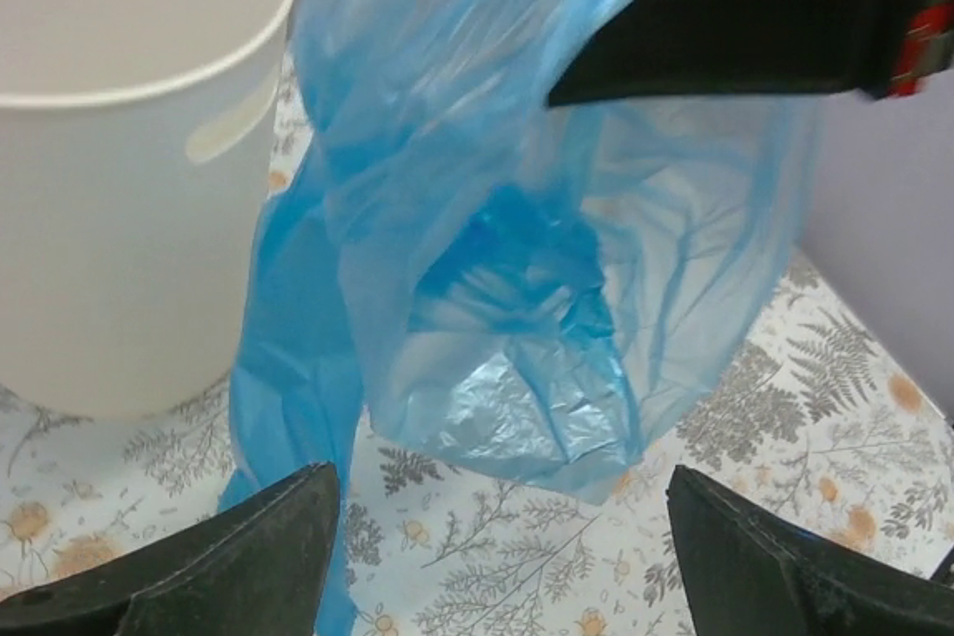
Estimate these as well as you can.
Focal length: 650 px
The trash bag at pixel [535, 281] sits 9.1 inches from the camera.
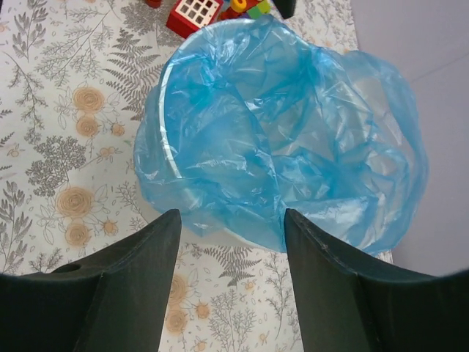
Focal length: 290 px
The small red-and-white block sits 18.7 inches from the camera.
